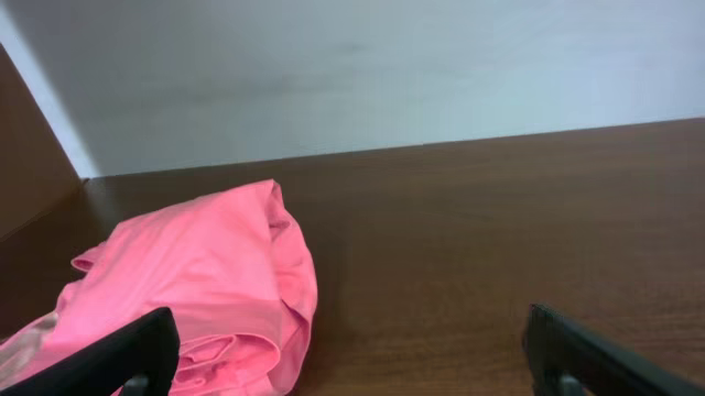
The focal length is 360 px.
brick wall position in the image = Not in view
